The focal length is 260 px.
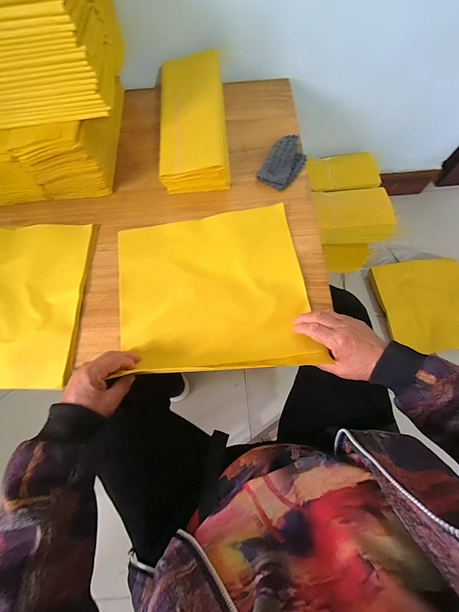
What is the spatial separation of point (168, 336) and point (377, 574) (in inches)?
13.63

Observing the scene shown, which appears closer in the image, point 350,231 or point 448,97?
point 350,231

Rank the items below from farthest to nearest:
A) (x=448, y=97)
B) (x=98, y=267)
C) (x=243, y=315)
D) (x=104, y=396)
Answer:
(x=448, y=97) > (x=98, y=267) > (x=243, y=315) > (x=104, y=396)

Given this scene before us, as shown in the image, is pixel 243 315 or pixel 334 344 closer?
pixel 334 344

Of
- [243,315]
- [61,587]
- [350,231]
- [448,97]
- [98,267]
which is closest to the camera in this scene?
[61,587]

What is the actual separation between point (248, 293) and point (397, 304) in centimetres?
65.2

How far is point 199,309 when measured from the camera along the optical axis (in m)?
0.444

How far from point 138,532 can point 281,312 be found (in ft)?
1.249

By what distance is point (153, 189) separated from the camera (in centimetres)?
54.1

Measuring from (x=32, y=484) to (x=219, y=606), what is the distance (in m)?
0.211

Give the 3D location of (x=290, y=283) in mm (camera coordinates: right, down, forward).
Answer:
(103, -38, 448)

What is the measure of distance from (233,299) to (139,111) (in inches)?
20.31

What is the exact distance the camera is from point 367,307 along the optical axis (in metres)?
0.919

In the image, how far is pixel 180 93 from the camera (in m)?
0.526

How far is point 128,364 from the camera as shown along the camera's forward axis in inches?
14.88

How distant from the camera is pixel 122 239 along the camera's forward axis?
0.492 meters

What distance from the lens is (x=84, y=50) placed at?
378mm

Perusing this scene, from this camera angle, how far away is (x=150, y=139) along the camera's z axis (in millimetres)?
588

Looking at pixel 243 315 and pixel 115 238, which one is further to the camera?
pixel 115 238

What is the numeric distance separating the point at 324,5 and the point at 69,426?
1386 millimetres

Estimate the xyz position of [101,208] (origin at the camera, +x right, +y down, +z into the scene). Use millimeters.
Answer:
(-256, -194, 529)

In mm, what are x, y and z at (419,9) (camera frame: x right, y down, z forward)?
(553, -862, 771)

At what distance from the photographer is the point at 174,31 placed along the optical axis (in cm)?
81.1
